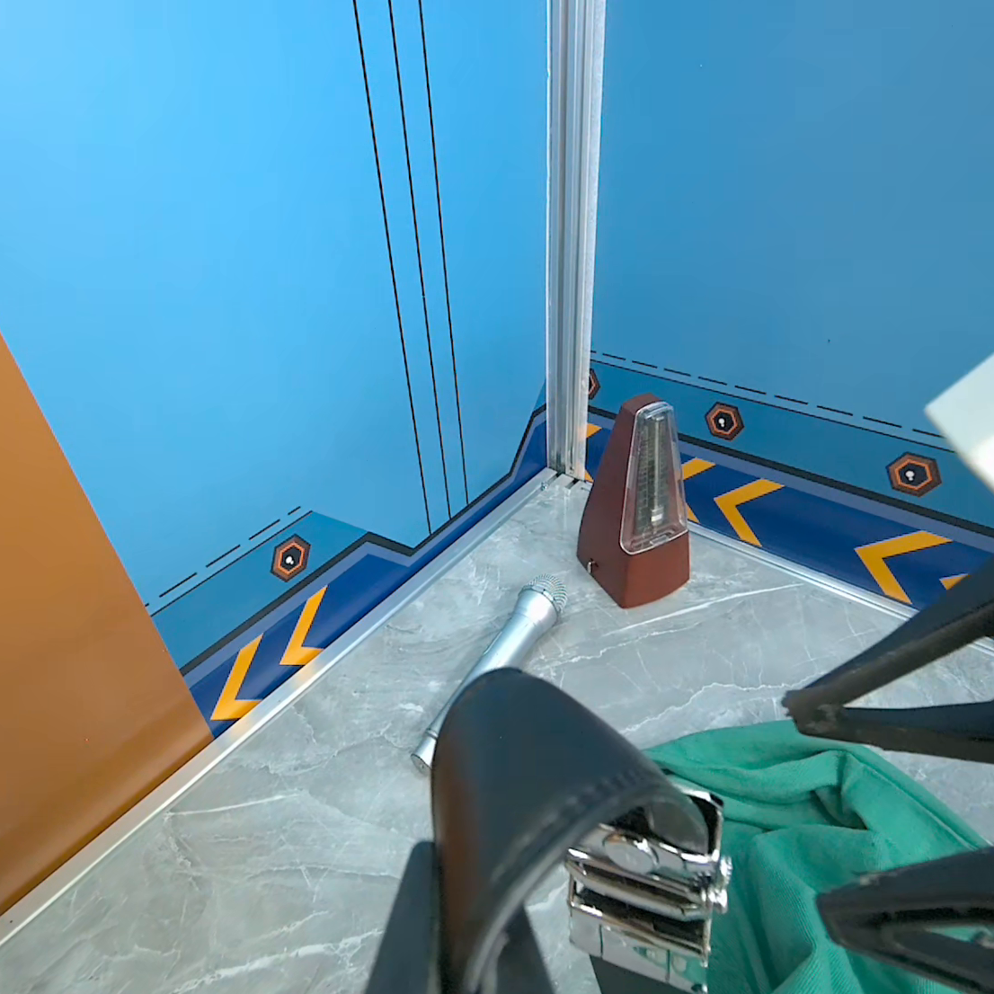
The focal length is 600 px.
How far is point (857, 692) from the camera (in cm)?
19.9
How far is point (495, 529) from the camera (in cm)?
78.9
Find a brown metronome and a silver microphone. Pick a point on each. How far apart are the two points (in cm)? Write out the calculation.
Brown metronome: at (632, 548), depth ≈ 63.8 cm
Silver microphone: at (542, 600), depth ≈ 62.5 cm
Difference across the image ≈ 10.9 cm
Depth difference = 63.8 − 62.5 = 1.3 cm
Straight-line distance = √(difference across the image² + depth difference²) = √(10.9² + 1.3²) = 11.0 cm
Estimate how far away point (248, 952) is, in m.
0.441
